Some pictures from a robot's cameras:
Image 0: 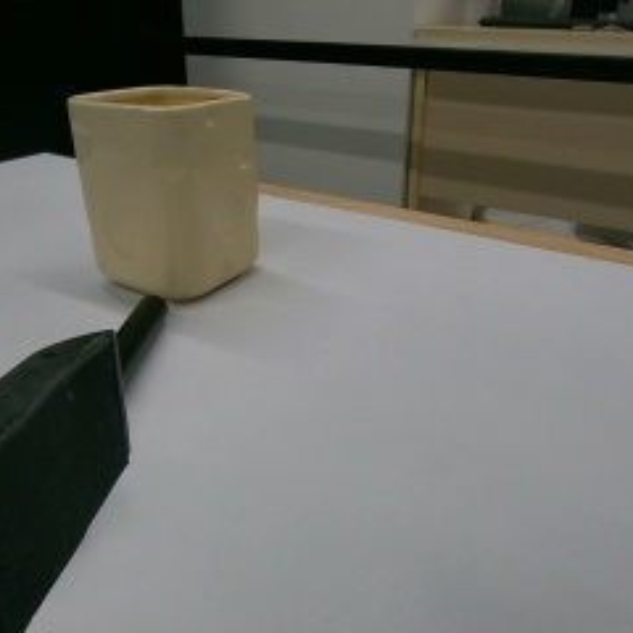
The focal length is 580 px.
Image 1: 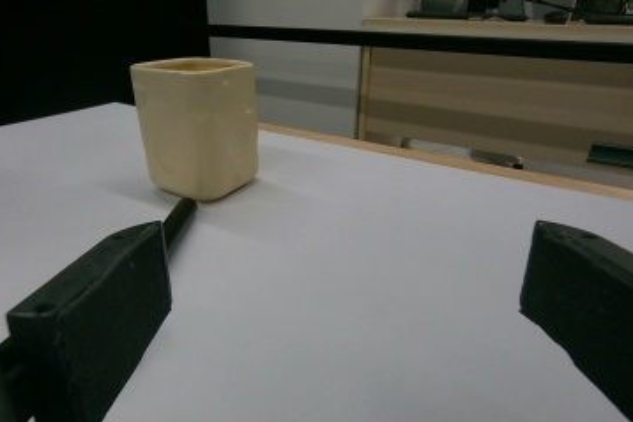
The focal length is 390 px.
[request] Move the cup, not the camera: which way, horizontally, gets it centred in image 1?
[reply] right
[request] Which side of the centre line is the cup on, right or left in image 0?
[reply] left
